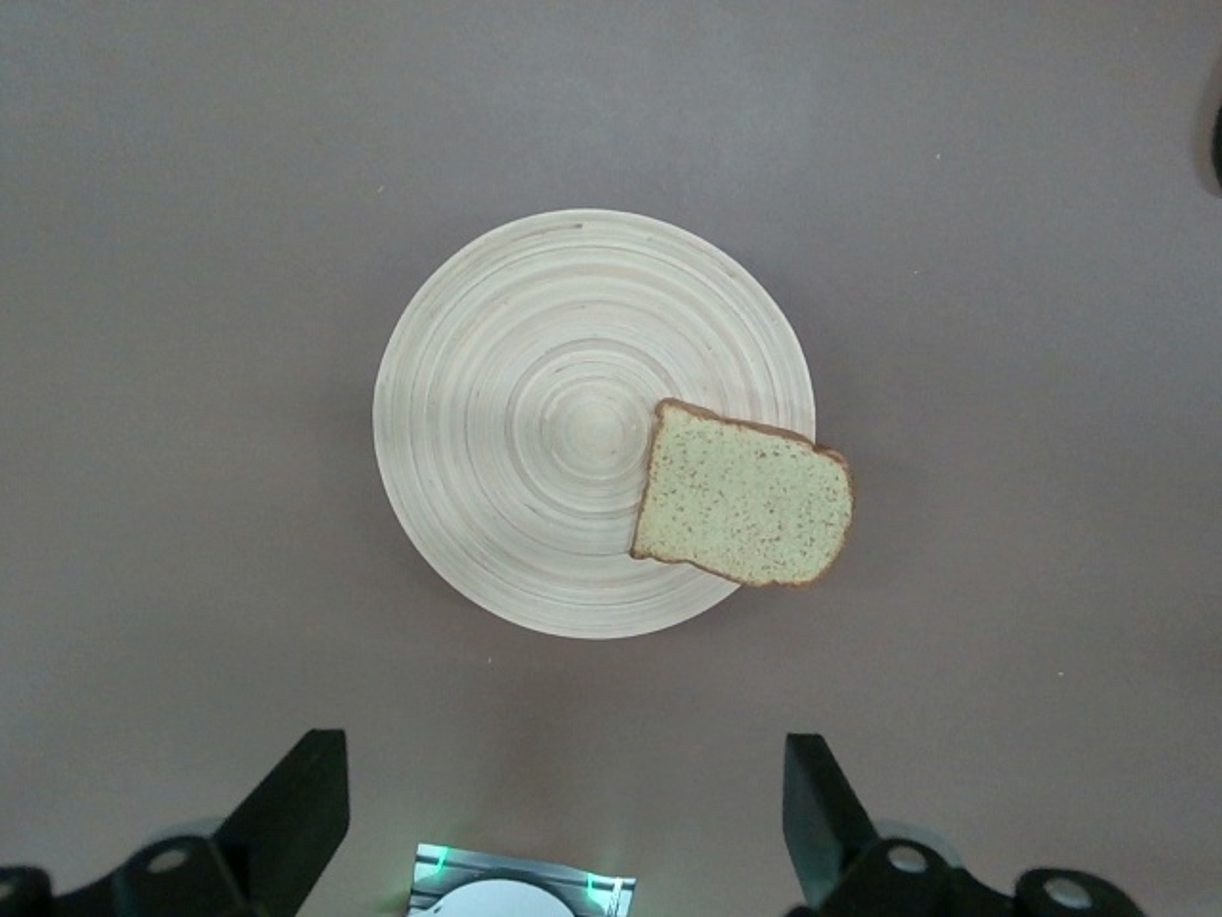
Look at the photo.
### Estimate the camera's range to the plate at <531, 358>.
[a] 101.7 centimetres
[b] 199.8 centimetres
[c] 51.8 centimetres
[c] 51.8 centimetres

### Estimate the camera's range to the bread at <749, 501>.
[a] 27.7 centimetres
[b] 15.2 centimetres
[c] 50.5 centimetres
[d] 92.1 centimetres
[c] 50.5 centimetres

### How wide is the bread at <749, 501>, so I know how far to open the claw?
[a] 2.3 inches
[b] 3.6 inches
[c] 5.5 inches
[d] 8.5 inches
[c] 5.5 inches

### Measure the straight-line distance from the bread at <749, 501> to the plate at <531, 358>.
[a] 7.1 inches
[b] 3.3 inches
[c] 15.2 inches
[a] 7.1 inches

